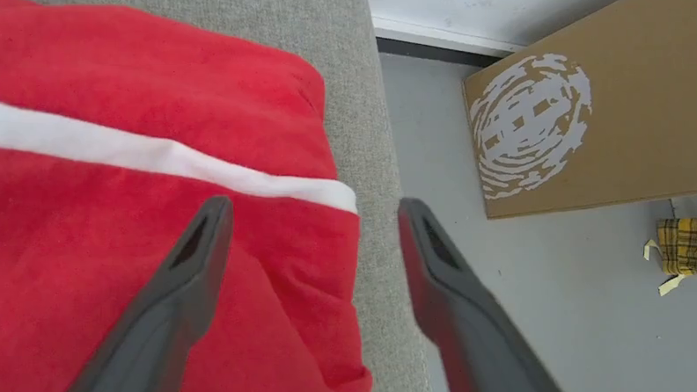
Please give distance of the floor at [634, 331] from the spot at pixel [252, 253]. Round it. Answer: 94 cm.
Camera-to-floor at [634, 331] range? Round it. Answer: 87 cm.
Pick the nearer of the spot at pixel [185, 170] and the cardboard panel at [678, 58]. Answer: The spot at pixel [185, 170].
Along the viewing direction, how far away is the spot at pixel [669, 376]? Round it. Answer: 90 cm.
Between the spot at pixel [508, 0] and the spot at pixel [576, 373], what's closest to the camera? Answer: The spot at pixel [508, 0].
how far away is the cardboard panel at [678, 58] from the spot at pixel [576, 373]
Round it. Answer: 53 cm.
